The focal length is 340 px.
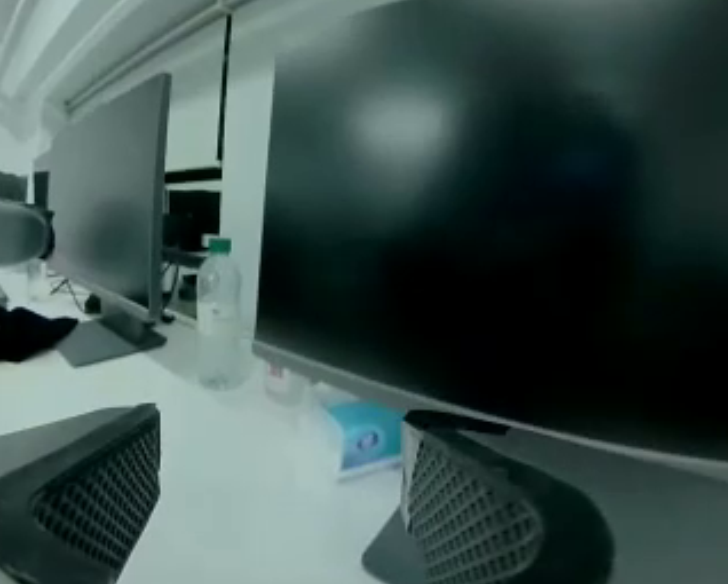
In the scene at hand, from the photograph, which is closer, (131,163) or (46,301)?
(131,163)

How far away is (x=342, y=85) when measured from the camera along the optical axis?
249 mm

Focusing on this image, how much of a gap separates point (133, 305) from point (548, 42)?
493 millimetres

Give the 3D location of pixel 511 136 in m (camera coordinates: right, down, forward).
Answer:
(0.095, -0.093, 0.202)

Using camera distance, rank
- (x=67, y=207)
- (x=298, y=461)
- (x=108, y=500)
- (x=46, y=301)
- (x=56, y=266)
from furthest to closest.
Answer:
(x=46, y=301) > (x=56, y=266) > (x=67, y=207) > (x=298, y=461) > (x=108, y=500)

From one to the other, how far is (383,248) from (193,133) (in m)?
1.097

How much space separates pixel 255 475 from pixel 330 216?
0.257 m

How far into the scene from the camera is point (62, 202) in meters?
0.511

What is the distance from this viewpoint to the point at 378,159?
24.4 centimetres

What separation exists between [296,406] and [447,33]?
435 millimetres

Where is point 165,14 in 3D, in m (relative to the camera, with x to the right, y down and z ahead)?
(-0.677, -1.008, 0.871)

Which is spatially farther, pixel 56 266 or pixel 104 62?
pixel 104 62

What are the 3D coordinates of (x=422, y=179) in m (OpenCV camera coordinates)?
(0.042, -0.075, 0.232)

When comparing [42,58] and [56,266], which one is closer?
[56,266]

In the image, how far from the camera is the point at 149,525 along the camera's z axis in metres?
0.225

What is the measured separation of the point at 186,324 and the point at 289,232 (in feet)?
1.736

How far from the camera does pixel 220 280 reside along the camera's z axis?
423 mm

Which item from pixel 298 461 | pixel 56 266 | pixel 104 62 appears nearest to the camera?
pixel 298 461

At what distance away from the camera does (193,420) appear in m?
0.380

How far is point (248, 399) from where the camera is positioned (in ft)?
1.466

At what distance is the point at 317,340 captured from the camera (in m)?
0.286

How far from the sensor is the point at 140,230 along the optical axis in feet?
1.178

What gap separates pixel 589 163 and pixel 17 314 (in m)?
0.849
